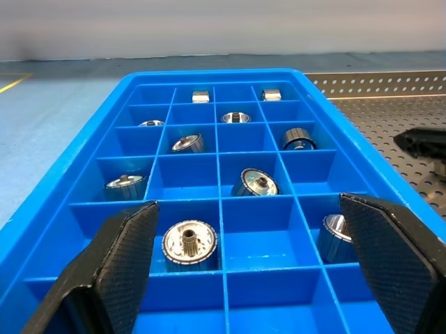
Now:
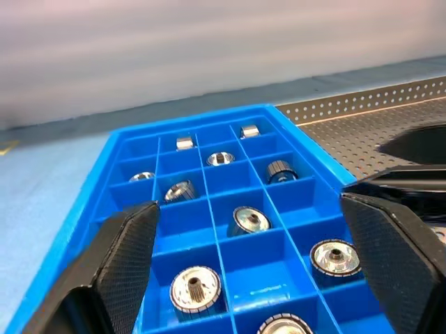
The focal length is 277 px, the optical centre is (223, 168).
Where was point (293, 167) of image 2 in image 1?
[312, 137]
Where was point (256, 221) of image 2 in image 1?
[265, 185]
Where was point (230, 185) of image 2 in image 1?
[242, 146]
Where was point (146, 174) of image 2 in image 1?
[156, 122]
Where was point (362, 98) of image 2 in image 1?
[399, 80]
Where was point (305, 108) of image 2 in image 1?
[334, 82]
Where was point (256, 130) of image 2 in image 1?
[278, 95]
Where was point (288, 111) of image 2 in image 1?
[315, 82]
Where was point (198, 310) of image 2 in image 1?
[189, 263]
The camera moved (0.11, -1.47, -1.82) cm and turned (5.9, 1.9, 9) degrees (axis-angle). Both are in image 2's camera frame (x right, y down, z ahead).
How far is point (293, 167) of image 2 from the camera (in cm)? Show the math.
Match in image 1: (312, 137)
Lens distortion: small
Corrected for the turn = (312, 137) rotated by (-5.9, -1.9, -9) degrees = (298, 153)
Shift in y = 153 - 167 = -14 px
Pixels from centre = 153 - 168 = -15 px
Depth = (focal length × move down - pixels from centre × move ahead) / shift = (277 × (-1.47) - (-15) × (-1.82)) / (-14) = (-407.19 - 27.3) / (-14) = -434.49 / (-14) = 31.0 cm
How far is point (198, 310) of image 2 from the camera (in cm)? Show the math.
Match in image 1: (189, 263)
Lens distortion: small
Corrected for the turn = (189, 263) rotated by (-5.9, -1.9, -9) degrees = (196, 302)
Shift in y = 302 - 310 = -8 px, too small to triangulate
Depth by eye ≈ 17.8 cm
